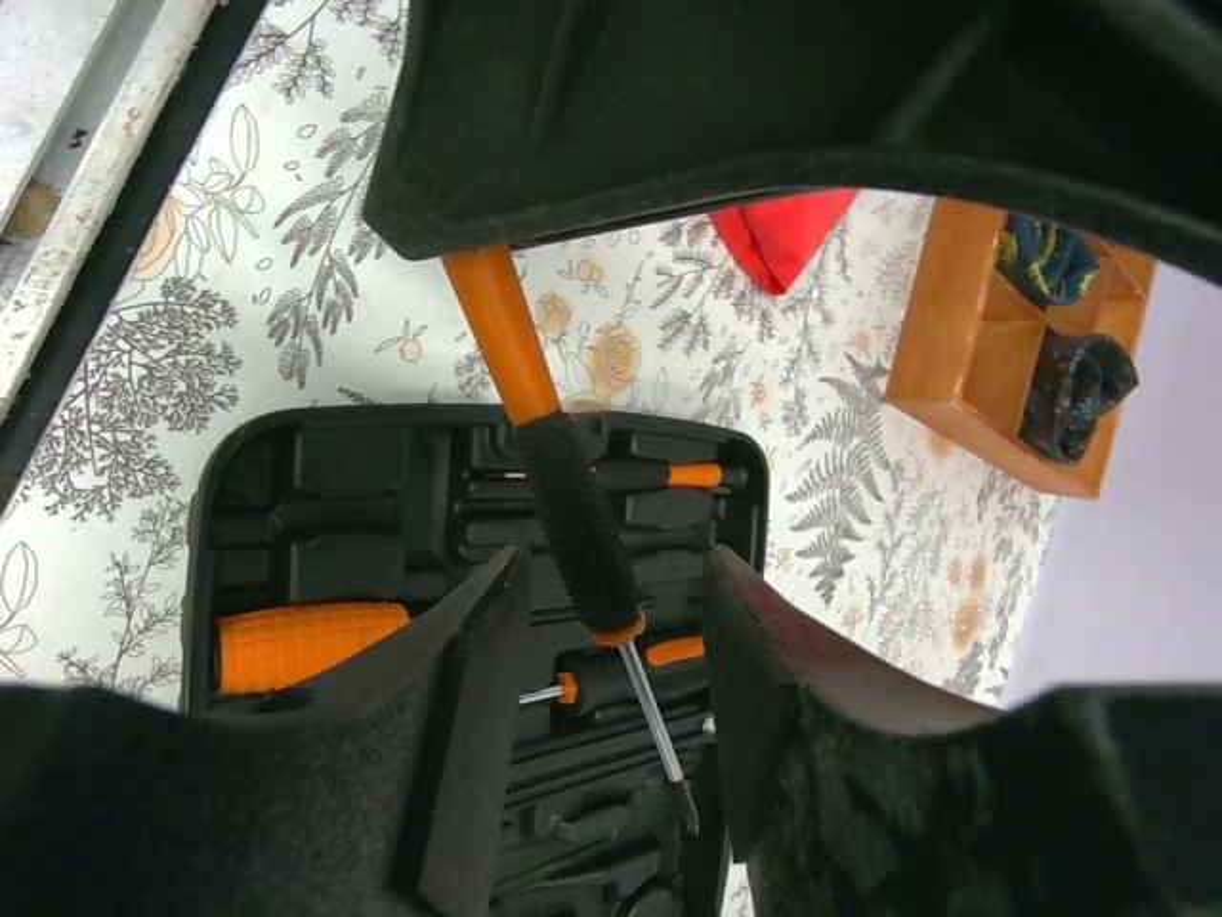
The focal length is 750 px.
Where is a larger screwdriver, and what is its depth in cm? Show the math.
Position in the image: (569, 501)
Edges: (553, 551), (615, 527)
Apparent span = √((615 − 553)² + (551 − 527)²) = 66 px
Physical span ≈ 1.2 cm
Depth = focal length × physical span / apparent span = 750 × 1.2 / 66 = 13.6 cm
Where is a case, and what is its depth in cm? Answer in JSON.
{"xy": [325, 505], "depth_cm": 24.9}
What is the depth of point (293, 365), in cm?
25.6
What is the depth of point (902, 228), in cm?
46.5
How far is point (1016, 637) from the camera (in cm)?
65.7
